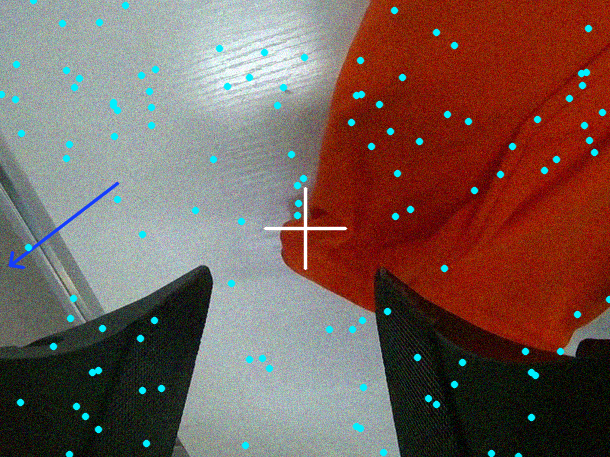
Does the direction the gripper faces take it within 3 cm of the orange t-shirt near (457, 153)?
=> No.
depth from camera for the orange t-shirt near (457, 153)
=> About 17.2 cm.
